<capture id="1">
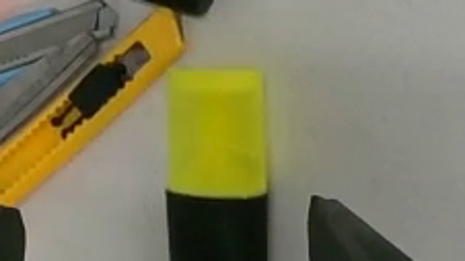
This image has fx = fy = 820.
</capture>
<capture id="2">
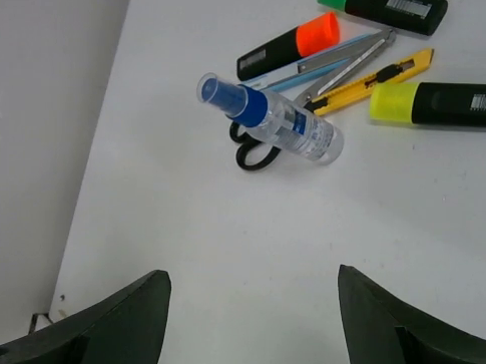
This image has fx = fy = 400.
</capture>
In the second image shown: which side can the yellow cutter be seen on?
right
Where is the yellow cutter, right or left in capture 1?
left
